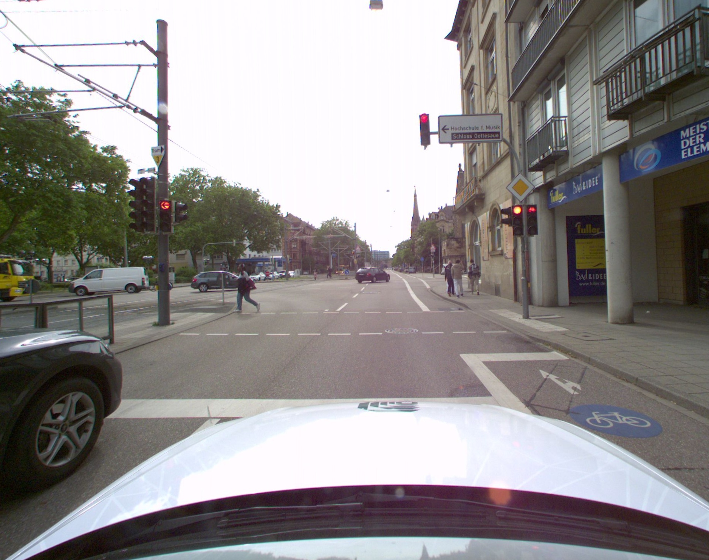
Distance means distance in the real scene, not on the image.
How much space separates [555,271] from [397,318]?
5602 mm

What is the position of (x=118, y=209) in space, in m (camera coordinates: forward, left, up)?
(39.81, 24.34, 7.34)

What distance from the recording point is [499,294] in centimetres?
1525

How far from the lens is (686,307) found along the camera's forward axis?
382 inches

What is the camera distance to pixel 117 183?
131 feet

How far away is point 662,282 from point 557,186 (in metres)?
4.77

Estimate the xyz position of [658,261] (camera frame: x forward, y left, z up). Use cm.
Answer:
(1129, -1002, 59)

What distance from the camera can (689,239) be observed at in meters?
10.3

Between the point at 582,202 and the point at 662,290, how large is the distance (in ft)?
12.4

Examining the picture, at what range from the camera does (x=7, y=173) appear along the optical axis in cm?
2800

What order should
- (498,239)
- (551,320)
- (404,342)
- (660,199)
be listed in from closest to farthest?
(404,342) → (551,320) → (660,199) → (498,239)

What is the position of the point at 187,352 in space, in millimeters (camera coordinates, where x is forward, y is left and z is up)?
(6872, 2949, -1259)

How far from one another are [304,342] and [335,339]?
0.64m

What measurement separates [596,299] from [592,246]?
1826 millimetres

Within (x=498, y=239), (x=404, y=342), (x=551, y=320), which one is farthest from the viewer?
(x=498, y=239)

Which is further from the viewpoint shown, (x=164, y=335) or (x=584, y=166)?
(x=584, y=166)

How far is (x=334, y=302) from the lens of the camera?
1631 cm

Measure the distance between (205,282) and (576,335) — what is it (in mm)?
24380

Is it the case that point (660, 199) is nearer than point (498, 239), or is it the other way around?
point (660, 199)

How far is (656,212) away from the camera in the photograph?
11.2m

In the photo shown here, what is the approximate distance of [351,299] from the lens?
17.5 meters

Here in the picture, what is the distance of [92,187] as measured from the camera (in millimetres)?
39995

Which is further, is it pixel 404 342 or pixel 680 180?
pixel 680 180
